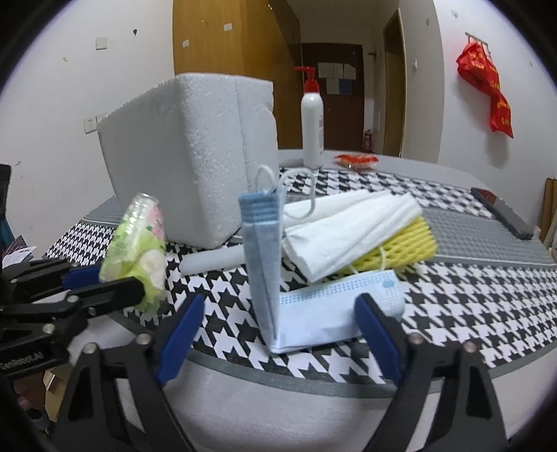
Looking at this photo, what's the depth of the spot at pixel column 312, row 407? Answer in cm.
8.2 centimetres.
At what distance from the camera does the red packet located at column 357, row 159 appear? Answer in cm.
34.8 centimetres.
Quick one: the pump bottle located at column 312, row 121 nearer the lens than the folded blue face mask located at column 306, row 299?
No.
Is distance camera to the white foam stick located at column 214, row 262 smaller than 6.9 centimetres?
No.
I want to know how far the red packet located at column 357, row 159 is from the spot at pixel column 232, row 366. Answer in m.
0.365 metres.
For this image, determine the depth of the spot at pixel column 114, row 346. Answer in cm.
10.5 centimetres.
